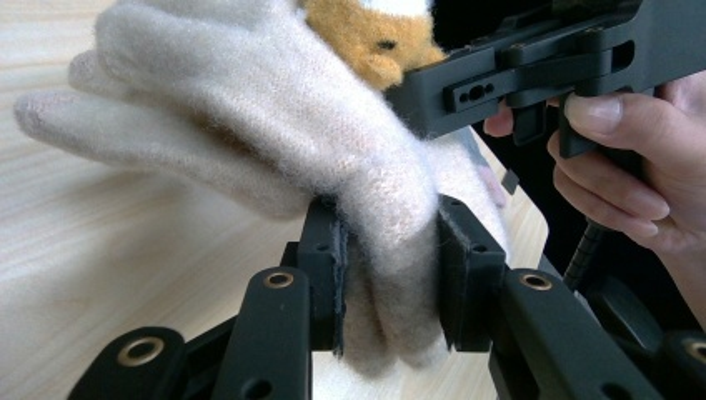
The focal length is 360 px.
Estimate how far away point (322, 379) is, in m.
0.215
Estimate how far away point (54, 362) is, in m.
0.153
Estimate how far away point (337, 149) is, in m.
0.090
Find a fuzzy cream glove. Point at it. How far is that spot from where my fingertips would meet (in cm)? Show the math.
Where the fingertips would meet: pixel (384, 224), depth ≈ 11.4 cm
Fuzzy cream glove: pixel (218, 100), depth ≈ 9.0 cm
Ahead = object depth - fingertip depth = 9.0 - 11.4 = -2.4 cm
Right of the fingertips ≈ -4.3 cm
Down from the fingertips ≈ -3.2 cm
Total distance = √(ahead² + right² + down²) = √((-2.4)² + (-4.3)² + (-3.2)²) = 5.9 cm
